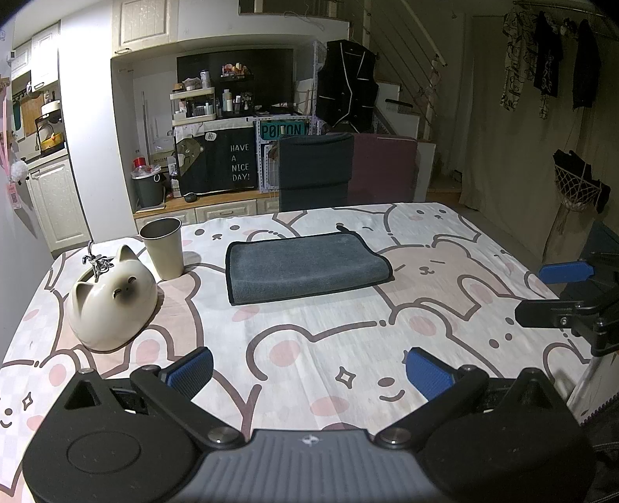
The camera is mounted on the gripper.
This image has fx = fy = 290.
What's the distance to the cup @ column 163, row 252 from the camera position? Answer: 491mm
how far away is the spot at pixel column 74, row 384 from the camera in this shot Answer: 67mm
Guess how far the spot at pixel column 239, row 272 is from the lens. Answer: 535mm
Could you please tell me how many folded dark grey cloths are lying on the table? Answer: Just one.
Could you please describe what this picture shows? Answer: A gripper reaches over a table with a cartoon-animal cloth, on which sit a folded dark grey cloth, a metallic cup and a cream animal-shaped object, with a kitchen area and stairs in the background.
am i right that the spot at pixel column 464, row 147 is further from camera than the spot at pixel column 194, row 134 Answer: yes
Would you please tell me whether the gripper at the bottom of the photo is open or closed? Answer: The gripper is open.
